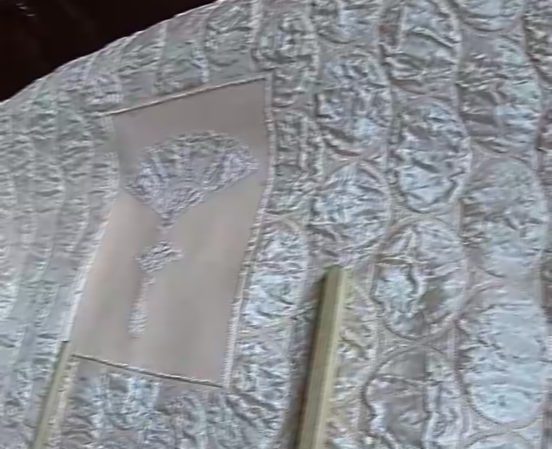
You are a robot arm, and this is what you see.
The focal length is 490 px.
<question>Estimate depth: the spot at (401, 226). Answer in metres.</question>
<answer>0.170</answer>
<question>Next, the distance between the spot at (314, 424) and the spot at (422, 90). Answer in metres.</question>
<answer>0.127</answer>
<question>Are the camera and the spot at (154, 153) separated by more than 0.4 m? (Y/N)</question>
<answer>N</answer>
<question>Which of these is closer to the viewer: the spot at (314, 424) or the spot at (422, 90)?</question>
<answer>spot at (314, 424)</answer>
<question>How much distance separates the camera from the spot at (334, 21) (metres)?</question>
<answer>0.191</answer>
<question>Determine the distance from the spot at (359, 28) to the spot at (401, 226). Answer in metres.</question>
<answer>0.084</answer>
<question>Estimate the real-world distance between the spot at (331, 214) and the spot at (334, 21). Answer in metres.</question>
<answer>0.082</answer>
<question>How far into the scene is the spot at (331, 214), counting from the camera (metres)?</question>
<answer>0.183</answer>
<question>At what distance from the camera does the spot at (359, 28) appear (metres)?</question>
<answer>0.187</answer>
